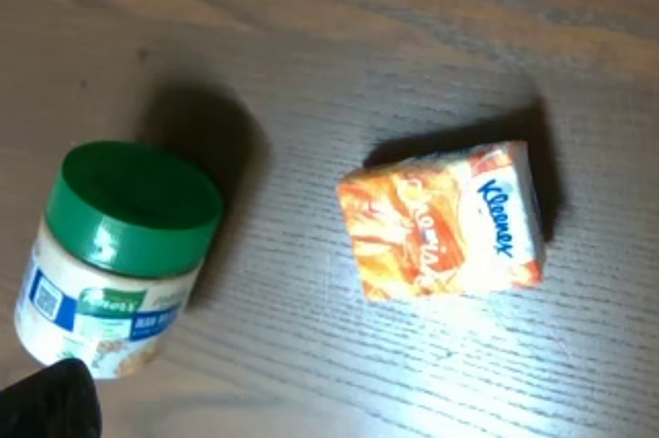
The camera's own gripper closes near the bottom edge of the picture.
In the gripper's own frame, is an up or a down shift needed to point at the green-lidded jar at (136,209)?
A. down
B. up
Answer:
A
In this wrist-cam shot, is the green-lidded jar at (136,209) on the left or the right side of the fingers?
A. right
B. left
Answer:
B
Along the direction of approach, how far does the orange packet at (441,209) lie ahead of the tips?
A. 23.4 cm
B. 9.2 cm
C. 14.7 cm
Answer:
C
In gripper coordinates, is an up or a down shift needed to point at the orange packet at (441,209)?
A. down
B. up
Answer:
A
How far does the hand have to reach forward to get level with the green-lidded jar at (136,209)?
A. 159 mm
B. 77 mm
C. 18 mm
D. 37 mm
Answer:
A
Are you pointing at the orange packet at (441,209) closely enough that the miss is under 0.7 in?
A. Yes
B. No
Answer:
B
